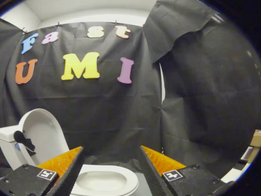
From the viewpoint of this photo, the black cloth wall at [197, 101] is 604 millimeters away.
The spot at [137, 130] lies at roughly 1094 millimeters from the camera.
The real-world distance between the black cloth wall at [197, 101] and the spot at [111, 147] is approximately 966 millimeters.
